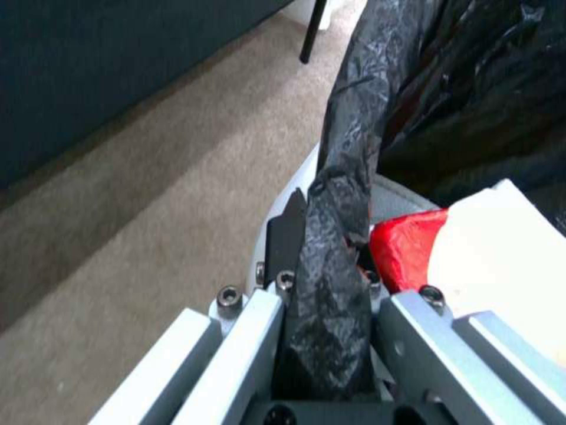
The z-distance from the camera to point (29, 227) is 40.3 centimeters.
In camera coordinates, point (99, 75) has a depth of 28.0 centimeters.
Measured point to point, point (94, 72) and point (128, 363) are 26.8 centimeters apart.
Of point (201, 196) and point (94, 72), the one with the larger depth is point (201, 196).
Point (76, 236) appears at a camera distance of 41.5 centimeters.
